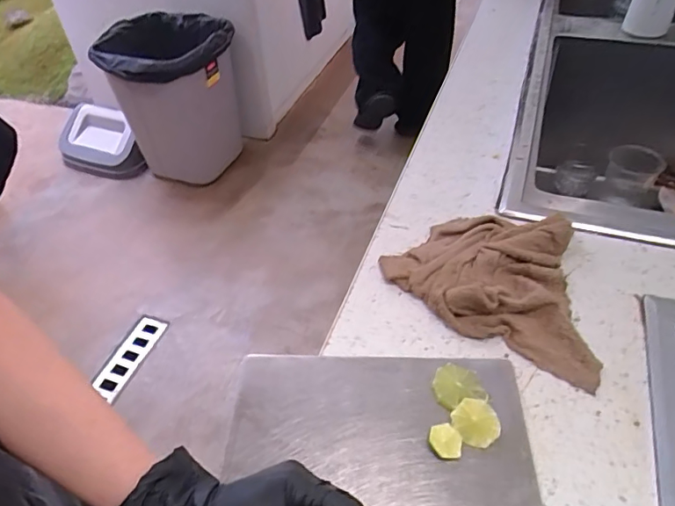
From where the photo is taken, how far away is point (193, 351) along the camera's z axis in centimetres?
136.8

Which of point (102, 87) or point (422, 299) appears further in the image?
point (102, 87)

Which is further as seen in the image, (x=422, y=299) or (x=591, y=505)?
(x=422, y=299)

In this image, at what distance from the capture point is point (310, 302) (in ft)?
4.611

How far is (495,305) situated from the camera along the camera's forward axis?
1.456 ft

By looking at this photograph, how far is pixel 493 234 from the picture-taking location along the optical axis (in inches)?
20.08

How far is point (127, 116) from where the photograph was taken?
184.5cm

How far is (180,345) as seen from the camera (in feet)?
4.554

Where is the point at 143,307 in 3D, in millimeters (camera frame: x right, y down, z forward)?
(-573, 162, 1489)

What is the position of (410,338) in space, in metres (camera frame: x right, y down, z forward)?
(0.066, 0.077, 0.450)

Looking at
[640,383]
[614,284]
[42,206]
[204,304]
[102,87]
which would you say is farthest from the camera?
[102,87]

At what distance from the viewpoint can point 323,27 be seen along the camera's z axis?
2.241 metres

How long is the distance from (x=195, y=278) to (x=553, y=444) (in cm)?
129.9

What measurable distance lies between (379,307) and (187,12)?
1.683m

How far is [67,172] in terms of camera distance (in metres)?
1.931

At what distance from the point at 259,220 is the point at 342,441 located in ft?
4.656

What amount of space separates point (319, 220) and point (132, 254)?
2.042ft

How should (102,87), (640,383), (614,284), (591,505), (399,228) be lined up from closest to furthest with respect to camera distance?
(591,505)
(640,383)
(614,284)
(399,228)
(102,87)

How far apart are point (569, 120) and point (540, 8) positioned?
0.695ft

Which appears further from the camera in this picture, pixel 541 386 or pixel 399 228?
pixel 399 228

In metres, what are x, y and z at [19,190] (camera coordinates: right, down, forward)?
(-1.151, -0.228, 1.825)

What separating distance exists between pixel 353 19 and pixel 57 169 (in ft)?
4.346

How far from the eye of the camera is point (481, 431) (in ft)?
1.218
